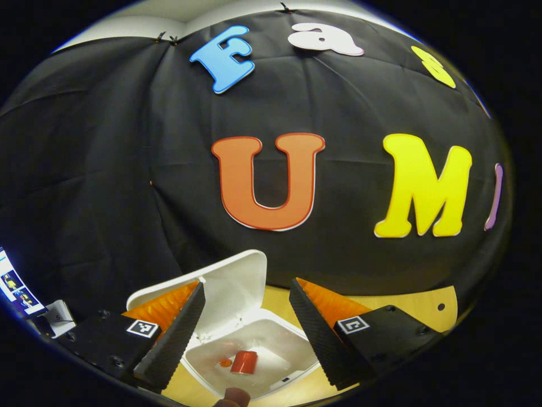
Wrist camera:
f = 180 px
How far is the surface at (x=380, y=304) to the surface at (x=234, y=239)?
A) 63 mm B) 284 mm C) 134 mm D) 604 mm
D)
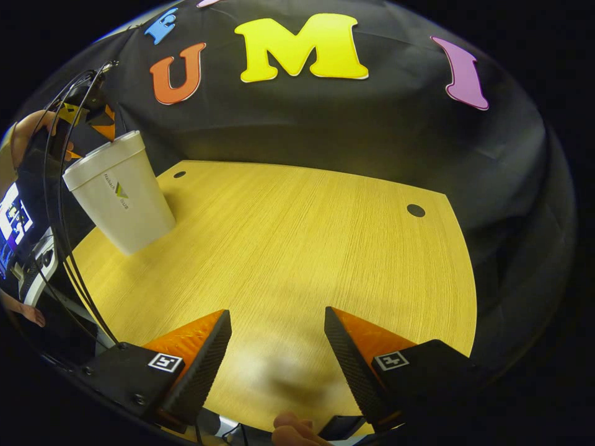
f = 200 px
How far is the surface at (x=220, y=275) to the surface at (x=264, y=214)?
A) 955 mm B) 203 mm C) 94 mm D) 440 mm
B)
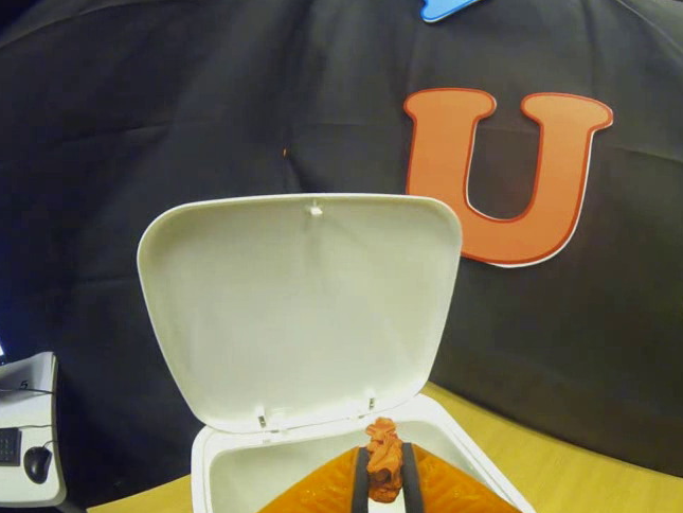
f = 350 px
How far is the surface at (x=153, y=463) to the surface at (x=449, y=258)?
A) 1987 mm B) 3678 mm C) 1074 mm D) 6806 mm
C)
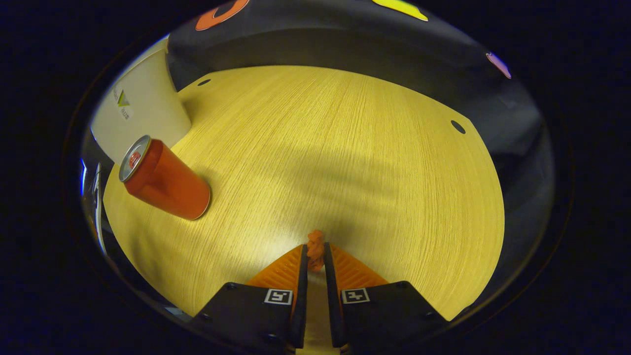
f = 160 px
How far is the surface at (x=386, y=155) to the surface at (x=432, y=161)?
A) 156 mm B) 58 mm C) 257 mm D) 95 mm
D)
